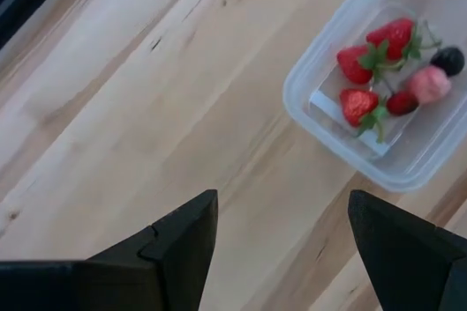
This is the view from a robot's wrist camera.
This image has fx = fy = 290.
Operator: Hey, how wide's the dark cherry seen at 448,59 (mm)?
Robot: 25 millimeters.
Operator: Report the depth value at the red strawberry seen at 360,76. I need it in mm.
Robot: 236 millimeters.
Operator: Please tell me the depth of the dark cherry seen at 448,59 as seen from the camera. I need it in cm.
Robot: 23 centimeters.
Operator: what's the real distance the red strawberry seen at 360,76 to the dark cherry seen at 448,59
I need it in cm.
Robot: 7 centimeters.
